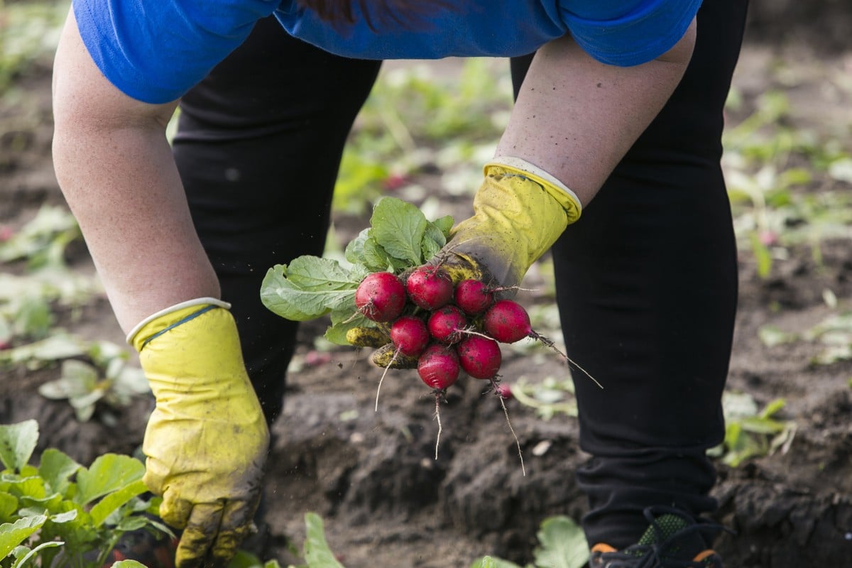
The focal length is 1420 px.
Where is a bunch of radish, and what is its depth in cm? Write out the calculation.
Location: (444, 328)
Edge pixels: (356, 290), (593, 379)
Size in pixels = sqrt((593 - 356)^2 + (379 - 290)^2) = 253 px
Actual size ≈ 20.9 cm
Depth = focal length * actual size / size in pixels = 1420 * 20.9 / 253 = 117.3 cm
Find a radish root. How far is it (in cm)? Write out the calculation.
Location: (510, 426)
Edge pixels: (493, 379), (525, 476)
Size in pixels = sqrt((525 - 493)^2 + (476 - 379)^2) = 102 px
Actual size ≈ 8.7 cm
Depth = focal length * actual size / size in pixels = 1420 * 8.7 / 102 = 121.1 cm
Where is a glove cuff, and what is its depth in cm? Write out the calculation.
Location: (170, 324)
Edge pixels: (125, 340), (226, 302)
Size in pixels = sqrt((226 - 125)^2 + (340 - 302)^2) = 108 px
Actual size ≈ 9.4 cm
Depth = focal length * actual size / size in pixels = 1420 * 9.4 / 108 = 123.6 cm
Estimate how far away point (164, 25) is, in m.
1.102
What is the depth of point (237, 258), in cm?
149.3
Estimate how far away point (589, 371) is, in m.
1.448
